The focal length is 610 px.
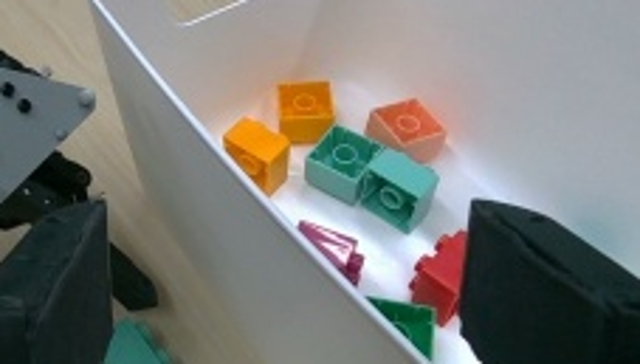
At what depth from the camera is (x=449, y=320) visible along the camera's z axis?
300 millimetres

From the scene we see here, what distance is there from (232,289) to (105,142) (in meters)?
0.161

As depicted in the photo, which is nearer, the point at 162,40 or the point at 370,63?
the point at 162,40

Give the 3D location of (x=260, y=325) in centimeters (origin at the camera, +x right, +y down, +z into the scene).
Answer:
(-2.4, 5.8, 24.5)

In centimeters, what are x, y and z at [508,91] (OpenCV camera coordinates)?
(9.3, -4.5, 32.4)

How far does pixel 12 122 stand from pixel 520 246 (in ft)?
0.552

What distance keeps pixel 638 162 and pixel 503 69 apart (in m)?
0.075

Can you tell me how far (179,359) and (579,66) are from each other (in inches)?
8.84

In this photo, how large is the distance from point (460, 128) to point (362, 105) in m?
0.063

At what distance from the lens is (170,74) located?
0.314 m

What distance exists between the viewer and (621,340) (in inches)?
2.86

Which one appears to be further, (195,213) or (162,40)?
(162,40)

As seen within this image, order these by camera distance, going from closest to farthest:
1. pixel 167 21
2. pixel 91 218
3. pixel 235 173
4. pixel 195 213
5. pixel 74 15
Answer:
1. pixel 91 218
2. pixel 235 173
3. pixel 195 213
4. pixel 167 21
5. pixel 74 15

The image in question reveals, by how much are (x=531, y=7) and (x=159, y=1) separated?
169mm

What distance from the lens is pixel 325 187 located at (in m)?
0.341

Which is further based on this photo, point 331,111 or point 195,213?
point 331,111

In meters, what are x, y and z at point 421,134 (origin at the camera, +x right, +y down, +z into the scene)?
(0.055, -0.027, 0.356)

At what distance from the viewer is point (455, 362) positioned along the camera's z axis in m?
0.291

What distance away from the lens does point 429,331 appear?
0.272m

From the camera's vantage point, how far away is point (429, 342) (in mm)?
267

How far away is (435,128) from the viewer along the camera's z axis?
352 millimetres

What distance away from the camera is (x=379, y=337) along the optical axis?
147mm

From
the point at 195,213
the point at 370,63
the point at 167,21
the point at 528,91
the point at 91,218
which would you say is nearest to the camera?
the point at 91,218
